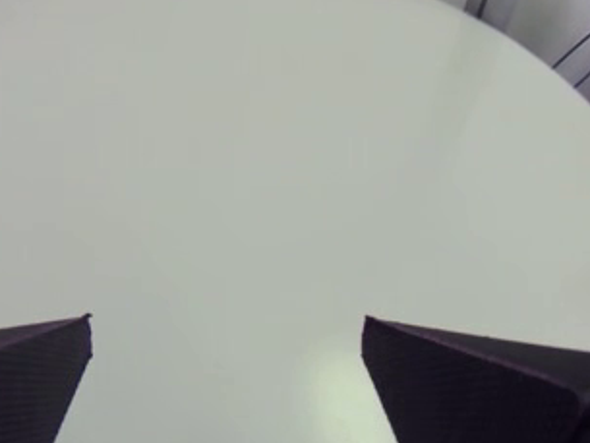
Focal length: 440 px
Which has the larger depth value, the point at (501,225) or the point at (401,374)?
The point at (501,225)

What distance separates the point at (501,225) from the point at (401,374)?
25.7 cm

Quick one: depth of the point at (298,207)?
29.1 cm

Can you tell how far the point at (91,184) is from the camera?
28.1 cm

